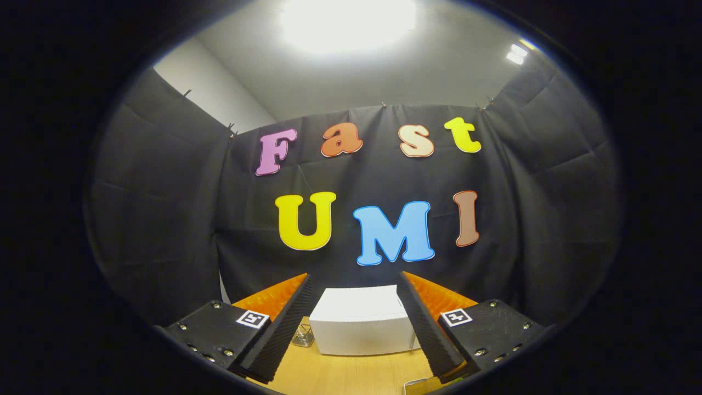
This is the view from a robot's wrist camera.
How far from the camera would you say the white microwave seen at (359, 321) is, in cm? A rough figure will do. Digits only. 39
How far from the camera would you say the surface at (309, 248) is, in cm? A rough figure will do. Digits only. 77
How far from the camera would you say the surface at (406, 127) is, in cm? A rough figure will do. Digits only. 88
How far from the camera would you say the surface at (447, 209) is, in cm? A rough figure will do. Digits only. 74
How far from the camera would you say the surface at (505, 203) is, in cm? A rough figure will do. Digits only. 70
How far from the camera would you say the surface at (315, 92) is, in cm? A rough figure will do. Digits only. 193
